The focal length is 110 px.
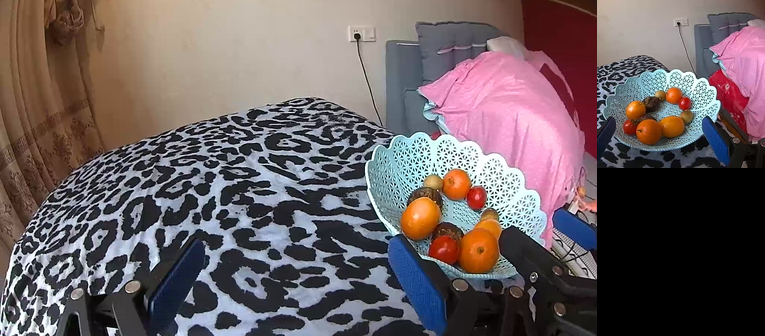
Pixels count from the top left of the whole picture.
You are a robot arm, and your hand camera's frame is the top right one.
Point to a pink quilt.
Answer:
(763, 70)

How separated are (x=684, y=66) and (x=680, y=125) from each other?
127.4 centimetres

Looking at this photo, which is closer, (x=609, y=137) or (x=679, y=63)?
(x=609, y=137)

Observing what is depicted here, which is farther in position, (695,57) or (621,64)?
(695,57)

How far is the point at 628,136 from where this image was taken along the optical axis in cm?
14.6

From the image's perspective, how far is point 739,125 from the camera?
84.5 centimetres

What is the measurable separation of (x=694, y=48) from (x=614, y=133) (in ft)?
4.54

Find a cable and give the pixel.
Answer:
[678,24]

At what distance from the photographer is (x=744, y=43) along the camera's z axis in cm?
92.9

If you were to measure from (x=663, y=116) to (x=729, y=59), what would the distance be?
99.8 cm

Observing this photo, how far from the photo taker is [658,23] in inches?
42.43

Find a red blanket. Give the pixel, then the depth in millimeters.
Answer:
(729, 95), 967 millimeters

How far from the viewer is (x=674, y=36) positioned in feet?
3.98

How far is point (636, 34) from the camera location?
3.387 feet

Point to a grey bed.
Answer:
(704, 45)

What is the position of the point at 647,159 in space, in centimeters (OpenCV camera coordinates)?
(-4.6, 11.9, 13.8)

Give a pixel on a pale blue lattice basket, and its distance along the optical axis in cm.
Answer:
[702, 91], 24.3 cm

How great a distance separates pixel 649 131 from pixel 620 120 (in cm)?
7.9

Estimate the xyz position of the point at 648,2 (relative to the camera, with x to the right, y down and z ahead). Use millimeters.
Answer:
(-295, -894, 932)

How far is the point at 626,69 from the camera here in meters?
0.43

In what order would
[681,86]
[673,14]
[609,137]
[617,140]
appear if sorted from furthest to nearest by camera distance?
[673,14]
[681,86]
[617,140]
[609,137]

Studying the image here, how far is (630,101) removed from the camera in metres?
0.23
